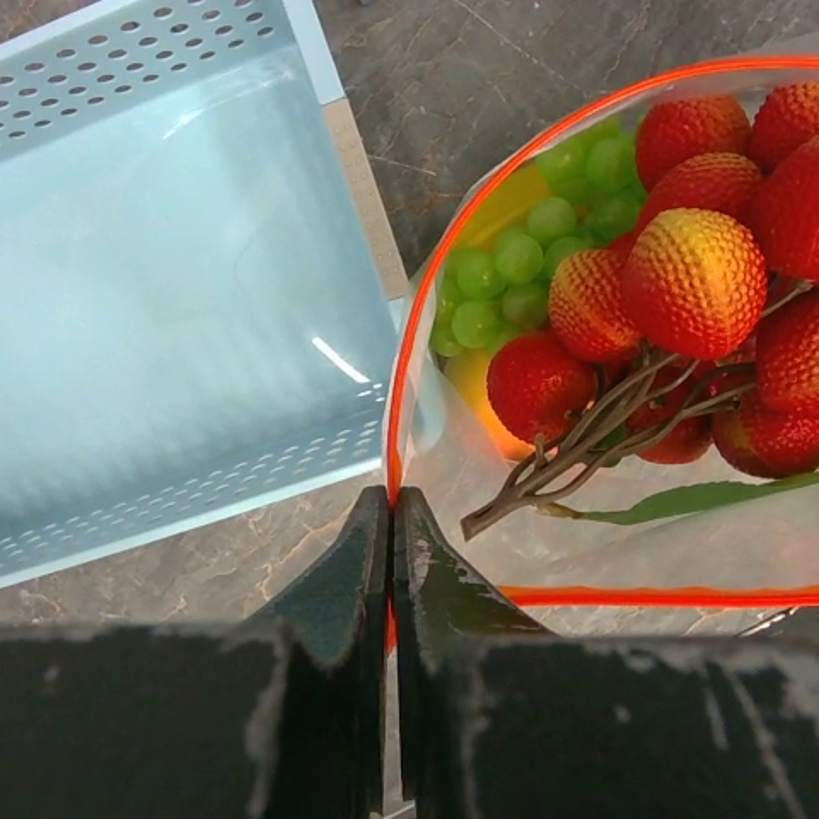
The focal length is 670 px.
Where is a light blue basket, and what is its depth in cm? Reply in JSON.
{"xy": [121, 328], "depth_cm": 36.0}
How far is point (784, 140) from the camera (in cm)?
18.4
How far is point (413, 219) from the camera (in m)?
0.340
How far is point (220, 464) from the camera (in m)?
0.365
